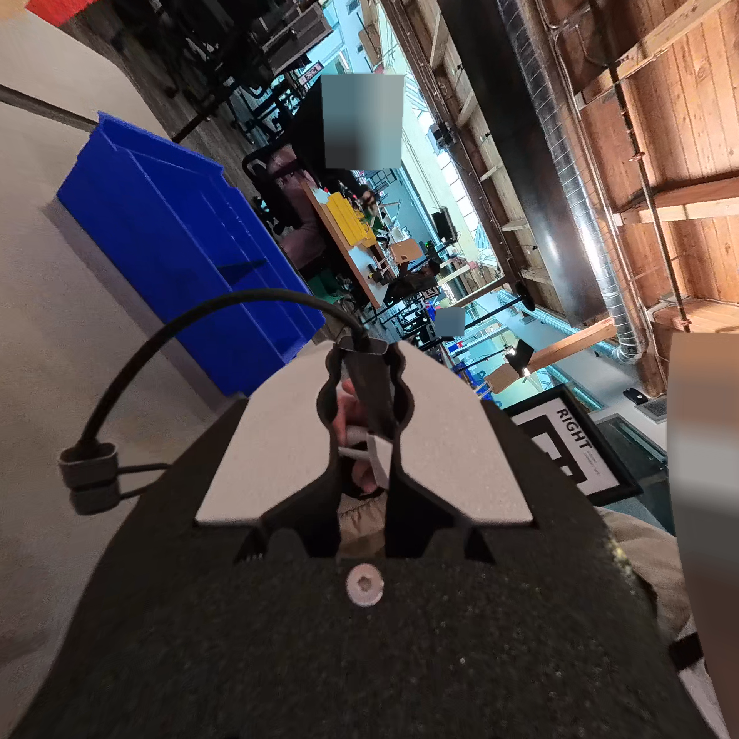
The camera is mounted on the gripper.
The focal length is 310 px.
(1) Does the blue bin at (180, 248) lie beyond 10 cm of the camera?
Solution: yes
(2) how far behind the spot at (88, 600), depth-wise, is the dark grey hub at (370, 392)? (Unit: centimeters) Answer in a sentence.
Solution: From the camera, the dark grey hub at (370, 392) is more distant than the spot at (88, 600) by 10.1 cm.
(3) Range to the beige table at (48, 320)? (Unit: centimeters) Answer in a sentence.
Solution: Along the camera's viewing axis, the beige table at (48, 320) is 25.5 cm out.
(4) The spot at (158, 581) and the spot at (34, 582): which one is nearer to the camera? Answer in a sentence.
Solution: Measured from the camera, the closer of the spot at (158, 581) and the spot at (34, 582) is the spot at (158, 581).
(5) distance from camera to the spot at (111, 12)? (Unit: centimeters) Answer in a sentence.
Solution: The spot at (111, 12) is at a depth of 207.8 cm.
